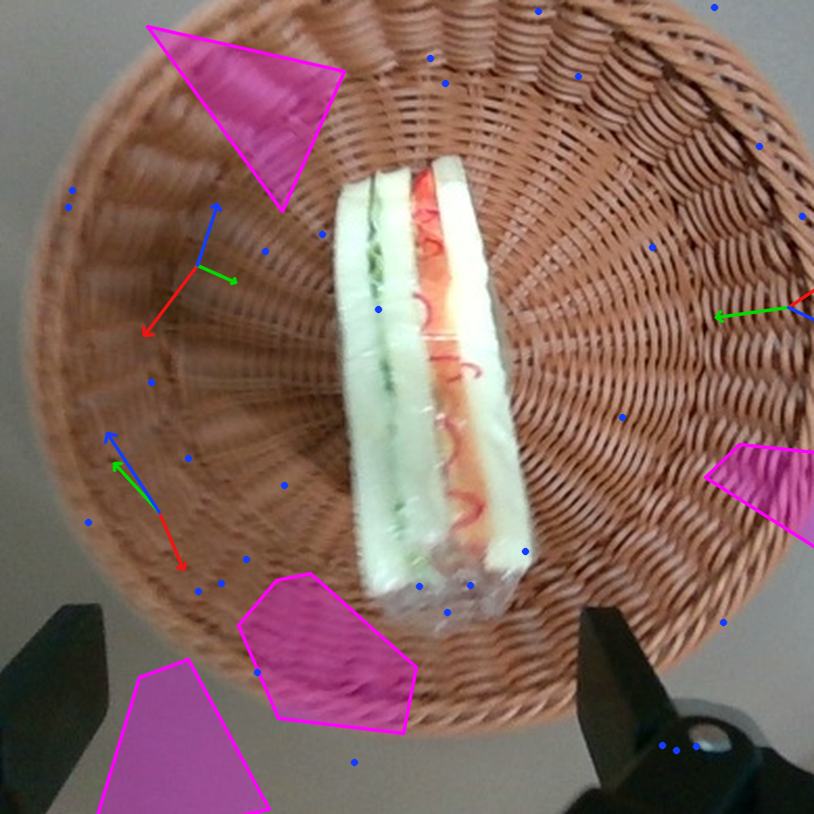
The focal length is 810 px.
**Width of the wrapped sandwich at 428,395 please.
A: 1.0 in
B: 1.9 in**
B

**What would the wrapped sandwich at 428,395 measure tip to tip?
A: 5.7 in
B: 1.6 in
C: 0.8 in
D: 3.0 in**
A

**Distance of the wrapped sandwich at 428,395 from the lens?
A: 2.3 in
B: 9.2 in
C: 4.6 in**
B

